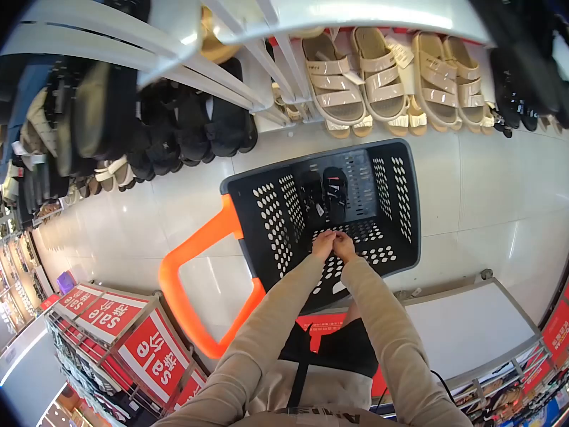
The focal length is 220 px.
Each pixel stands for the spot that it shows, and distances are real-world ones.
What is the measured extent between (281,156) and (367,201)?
1.526 ft

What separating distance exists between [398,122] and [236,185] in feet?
2.156

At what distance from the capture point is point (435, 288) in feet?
3.405

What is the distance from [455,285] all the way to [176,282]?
1464 mm

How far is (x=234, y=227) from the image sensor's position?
0.470 metres

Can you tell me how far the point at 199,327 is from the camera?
321 mm

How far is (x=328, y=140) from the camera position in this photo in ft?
3.286

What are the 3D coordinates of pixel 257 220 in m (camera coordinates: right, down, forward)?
(-0.067, 0.019, 0.551)

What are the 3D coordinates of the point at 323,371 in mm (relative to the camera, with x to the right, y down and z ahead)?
(89, 382, 425)

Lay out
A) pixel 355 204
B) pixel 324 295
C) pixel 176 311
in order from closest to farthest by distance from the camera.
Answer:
pixel 176 311 < pixel 324 295 < pixel 355 204

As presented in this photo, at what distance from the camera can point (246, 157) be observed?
1074 millimetres

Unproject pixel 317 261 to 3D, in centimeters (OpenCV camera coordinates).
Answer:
(8.0, 11.5, 52.0)

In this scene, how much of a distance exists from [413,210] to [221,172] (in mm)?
948

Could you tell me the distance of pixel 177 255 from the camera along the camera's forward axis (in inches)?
12.48

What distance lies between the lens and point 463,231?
936mm

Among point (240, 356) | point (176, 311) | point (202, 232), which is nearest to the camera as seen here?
point (240, 356)

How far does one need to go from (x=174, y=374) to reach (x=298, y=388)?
59.10 inches

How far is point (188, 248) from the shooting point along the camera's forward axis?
342 mm

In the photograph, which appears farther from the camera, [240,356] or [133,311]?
[133,311]

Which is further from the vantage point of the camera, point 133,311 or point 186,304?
point 133,311

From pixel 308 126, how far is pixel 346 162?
25.1 cm

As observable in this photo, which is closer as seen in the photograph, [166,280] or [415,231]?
[166,280]

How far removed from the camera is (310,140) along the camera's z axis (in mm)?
1008
